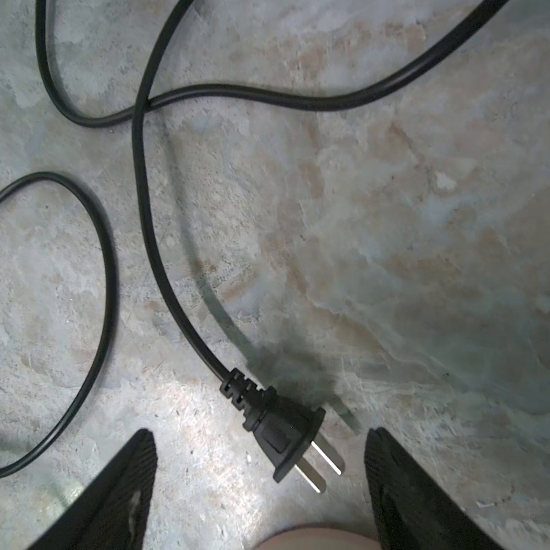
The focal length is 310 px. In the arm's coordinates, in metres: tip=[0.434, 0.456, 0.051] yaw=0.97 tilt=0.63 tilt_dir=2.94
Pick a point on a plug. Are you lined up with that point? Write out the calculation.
Plug: at (283, 425)
Spot straight below the gripper: (270, 423)
Offset right in the picture ≈ 0.005 m
Offset up in the picture ≈ 0.000 m
Picture right, in the arm's axes = (cos(yaw), sin(yaw)) = (cos(0.97), sin(0.97)) = (0.565, 0.825)
Picture up, in the arm's axes = (-sin(yaw), cos(yaw)) = (-0.825, 0.565)
Move = offset right · picture right + offset up · picture up = 0.005 · (0.565, 0.825) + 0.000 · (-0.825, 0.565) = (0.003, 0.004) m
Goal = tip + move = (0.434, 0.456) + (0.003, 0.004) = (0.437, 0.460) m
Length of the move = √(0.003² + 0.004²) = 0.005 m
Lined up (within 0.02 m)? 0.005 < 0.02, so yes
